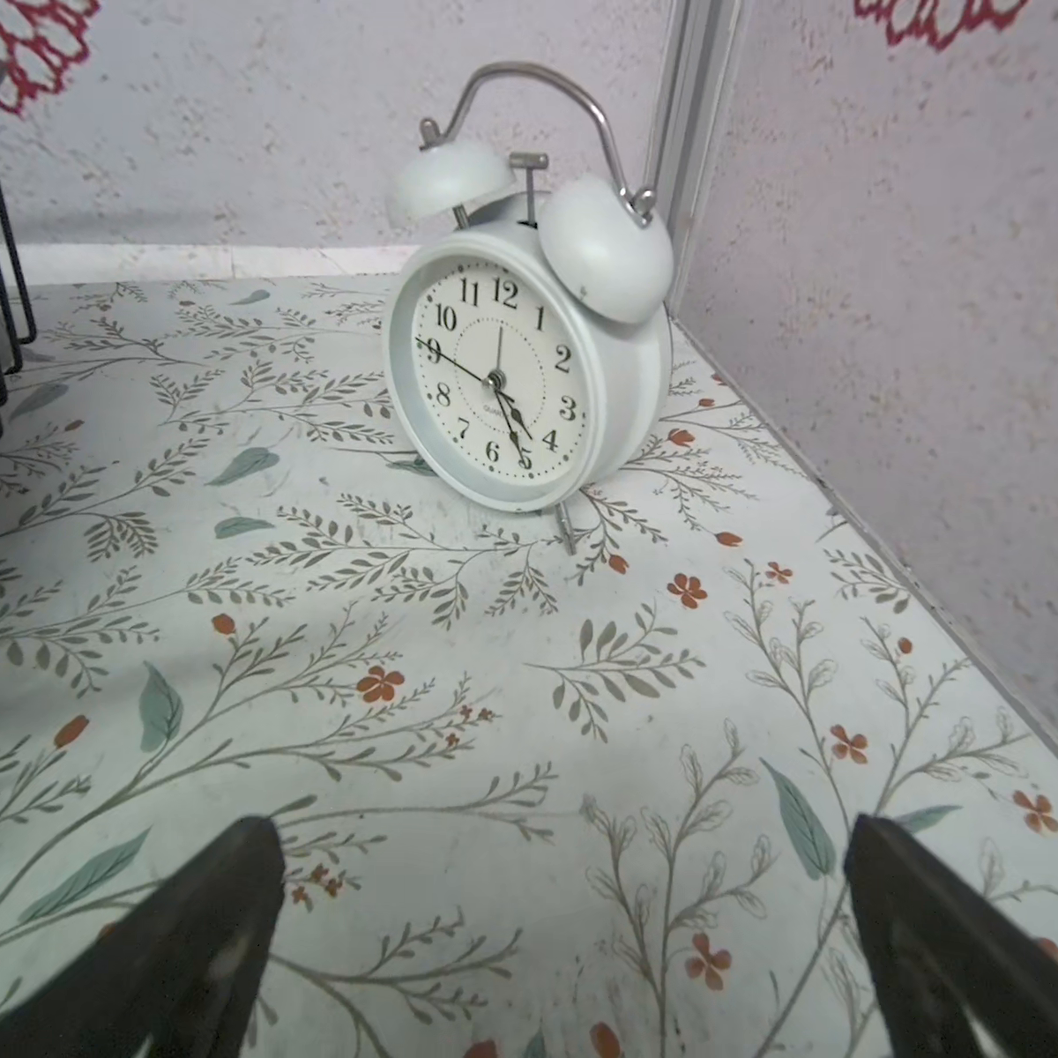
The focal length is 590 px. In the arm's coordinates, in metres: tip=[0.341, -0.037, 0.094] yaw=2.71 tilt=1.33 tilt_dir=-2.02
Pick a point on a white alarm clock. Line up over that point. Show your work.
White alarm clock: pixel (530, 346)
Going straight down, the gripper lands at: (545, 1005)
Error right in the picture ≈ -0.016 m
Error up in the picture ≈ 0.169 m
Picture right, in the arm's axes = (cos(yaw), sin(yaw)) = (cos(2.71), sin(2.71)) = (-0.908, 0.418)
Picture up, in the arm's axes = (-sin(yaw), cos(yaw)) = (-0.418, -0.908)
Move = error right × picture right + error up × picture up = -0.016 × (-0.908, 0.418) + 0.169 × (-0.418, -0.908) = (-0.056, -0.160) m
Goal = tip + move = (0.341, -0.037) + (-0.056, -0.160) = (0.285, -0.197) m
Length of the move = √((-0.056)² + (-0.160)²) = 0.170 m
Lined up already (within 0.02 m)? 0.170 ≥ 0.02, so no
